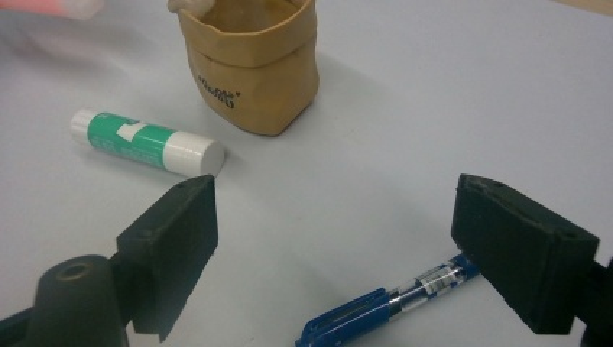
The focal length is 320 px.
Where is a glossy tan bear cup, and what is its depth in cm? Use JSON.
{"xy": [249, 38], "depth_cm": 14.7}
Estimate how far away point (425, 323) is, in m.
0.14
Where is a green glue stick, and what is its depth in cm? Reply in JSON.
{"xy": [172, 149], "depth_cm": 17.7}
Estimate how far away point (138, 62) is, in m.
0.26
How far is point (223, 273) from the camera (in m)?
0.16
